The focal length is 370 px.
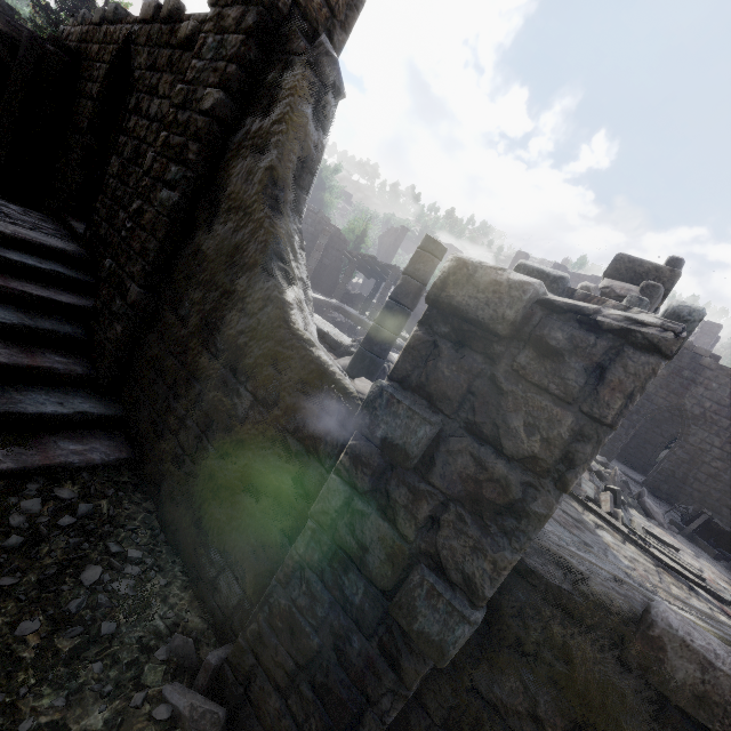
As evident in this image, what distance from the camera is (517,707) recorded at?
7.57 ft

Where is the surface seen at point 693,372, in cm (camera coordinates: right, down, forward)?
(1523, 34, 1695)

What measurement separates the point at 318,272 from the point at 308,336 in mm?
23968

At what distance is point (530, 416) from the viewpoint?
6.98ft

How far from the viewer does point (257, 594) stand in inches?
139

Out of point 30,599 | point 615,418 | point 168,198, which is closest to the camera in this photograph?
point 615,418

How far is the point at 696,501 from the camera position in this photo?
16.4 m

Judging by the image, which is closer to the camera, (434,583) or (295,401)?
(434,583)

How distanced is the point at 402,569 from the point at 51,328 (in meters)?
6.32

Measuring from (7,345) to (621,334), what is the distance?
7.17 meters

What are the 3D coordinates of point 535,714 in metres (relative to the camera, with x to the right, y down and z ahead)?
(1.05, 2.15, 2.26)

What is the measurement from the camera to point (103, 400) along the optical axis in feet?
18.4

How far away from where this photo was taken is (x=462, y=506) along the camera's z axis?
7.54ft

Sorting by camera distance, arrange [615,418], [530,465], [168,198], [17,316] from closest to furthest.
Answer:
[615,418] → [530,465] → [168,198] → [17,316]

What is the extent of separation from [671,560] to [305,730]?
874 centimetres

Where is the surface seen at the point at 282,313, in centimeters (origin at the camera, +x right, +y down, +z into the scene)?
(-90, -56, 397)

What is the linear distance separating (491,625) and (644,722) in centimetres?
82

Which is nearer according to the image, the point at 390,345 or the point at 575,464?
the point at 575,464

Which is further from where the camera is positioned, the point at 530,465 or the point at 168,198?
the point at 168,198

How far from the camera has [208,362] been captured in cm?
453

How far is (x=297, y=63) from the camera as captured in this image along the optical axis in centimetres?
447

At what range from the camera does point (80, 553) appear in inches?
150

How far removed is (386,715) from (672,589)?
6617 mm
